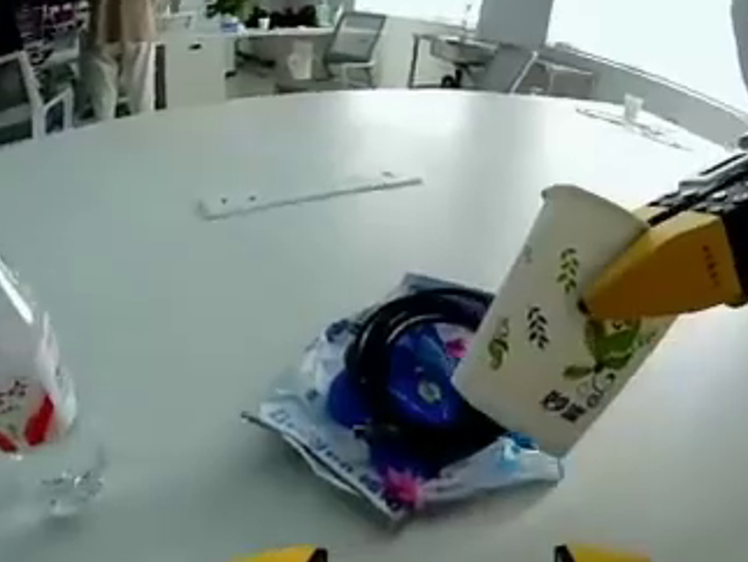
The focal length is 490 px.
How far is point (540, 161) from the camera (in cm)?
81.7
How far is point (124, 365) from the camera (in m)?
0.29
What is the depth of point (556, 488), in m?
0.28
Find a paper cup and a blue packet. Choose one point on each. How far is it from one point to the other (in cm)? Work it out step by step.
Paper cup: pixel (544, 372), depth ≈ 15.1 cm
Blue packet: pixel (312, 407), depth ≈ 28.5 cm
Gap across the image ≈ 11.4 cm
Depth gap = 28.5 − 15.1 = 13.4 cm
Straight-line distance = √(gap across the image² + depth gap²) = √(11.4² + 13.4²) = 17.6 cm
